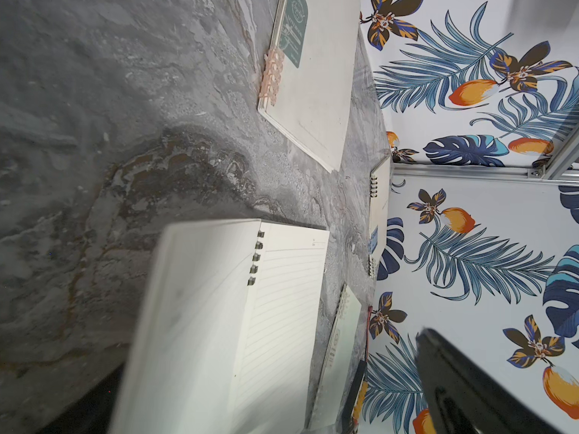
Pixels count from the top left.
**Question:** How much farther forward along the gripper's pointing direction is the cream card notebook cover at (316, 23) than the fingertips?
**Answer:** approximately 28.2 cm

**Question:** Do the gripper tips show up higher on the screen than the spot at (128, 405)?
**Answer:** yep

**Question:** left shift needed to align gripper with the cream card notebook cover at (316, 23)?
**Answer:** nope

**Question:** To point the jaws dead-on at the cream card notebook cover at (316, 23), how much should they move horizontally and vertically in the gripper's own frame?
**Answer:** right 2.0 cm; up 12.5 cm

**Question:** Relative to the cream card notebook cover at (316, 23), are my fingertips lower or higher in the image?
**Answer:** lower

